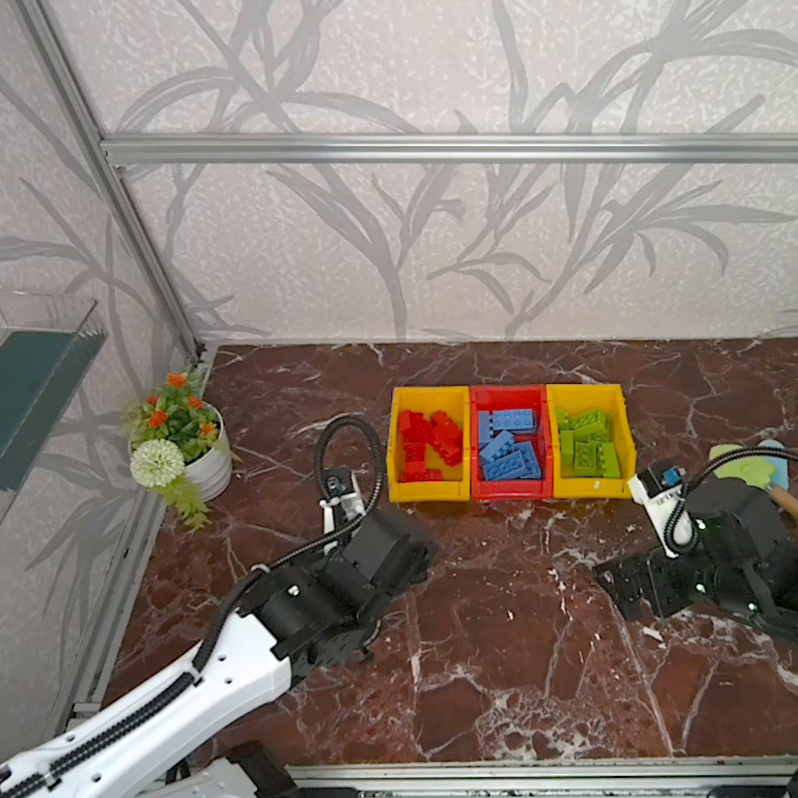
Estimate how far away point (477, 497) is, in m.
0.998
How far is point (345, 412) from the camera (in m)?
1.137
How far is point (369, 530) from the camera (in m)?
0.589
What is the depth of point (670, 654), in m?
0.876
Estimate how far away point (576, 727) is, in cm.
81.8
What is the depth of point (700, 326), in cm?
126.0
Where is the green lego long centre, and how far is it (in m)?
(579, 456), 1.044 m
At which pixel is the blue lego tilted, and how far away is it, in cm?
(505, 458), 103.3 cm
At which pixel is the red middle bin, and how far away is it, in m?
(486, 399), 1.112 m
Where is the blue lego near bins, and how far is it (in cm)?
(502, 420), 108.5 cm
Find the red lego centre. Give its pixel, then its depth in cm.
(418, 432), 104.0 cm
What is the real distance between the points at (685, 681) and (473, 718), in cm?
27.3
